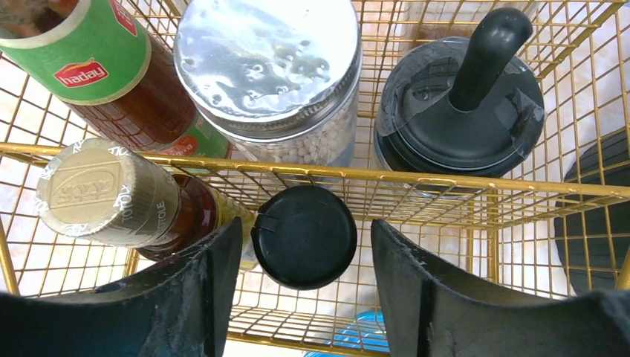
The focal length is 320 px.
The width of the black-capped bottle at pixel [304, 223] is 41 mm.
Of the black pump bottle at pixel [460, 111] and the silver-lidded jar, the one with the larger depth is the black pump bottle.
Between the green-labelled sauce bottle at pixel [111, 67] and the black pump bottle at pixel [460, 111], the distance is 126 mm.
